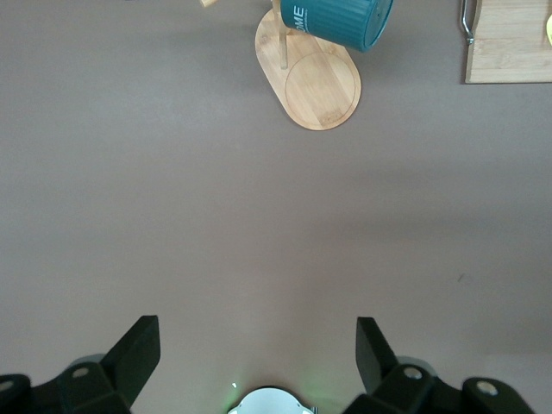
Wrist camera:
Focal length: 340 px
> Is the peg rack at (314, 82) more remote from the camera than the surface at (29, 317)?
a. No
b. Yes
a
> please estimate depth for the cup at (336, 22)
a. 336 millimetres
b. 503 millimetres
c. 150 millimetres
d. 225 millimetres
a
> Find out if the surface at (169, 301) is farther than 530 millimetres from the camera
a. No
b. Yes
b
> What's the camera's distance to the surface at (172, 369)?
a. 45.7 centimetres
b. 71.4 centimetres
b
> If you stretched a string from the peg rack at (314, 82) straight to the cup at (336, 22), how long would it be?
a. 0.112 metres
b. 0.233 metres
b
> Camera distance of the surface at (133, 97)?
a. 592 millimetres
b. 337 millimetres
a
